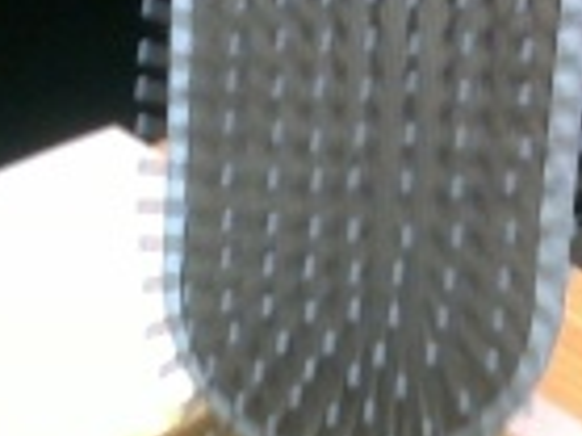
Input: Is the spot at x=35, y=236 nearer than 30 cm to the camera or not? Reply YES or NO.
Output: NO
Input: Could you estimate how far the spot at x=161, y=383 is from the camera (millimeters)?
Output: 339
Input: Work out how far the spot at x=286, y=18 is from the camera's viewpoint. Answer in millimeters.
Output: 146
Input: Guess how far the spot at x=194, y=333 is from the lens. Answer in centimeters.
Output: 15.4
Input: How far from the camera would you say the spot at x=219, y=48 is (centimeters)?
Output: 14.7
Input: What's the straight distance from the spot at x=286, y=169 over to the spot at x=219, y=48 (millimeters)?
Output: 22
